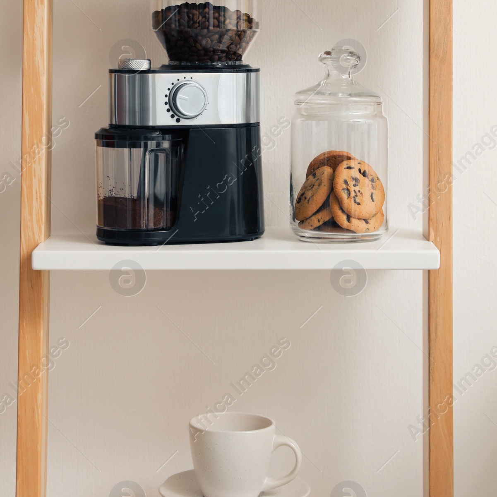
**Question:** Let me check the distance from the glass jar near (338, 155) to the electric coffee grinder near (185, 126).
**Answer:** 0.16 m

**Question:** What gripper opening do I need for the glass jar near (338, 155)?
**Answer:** 0.10 m

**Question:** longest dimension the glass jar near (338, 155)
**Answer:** 0.21 m

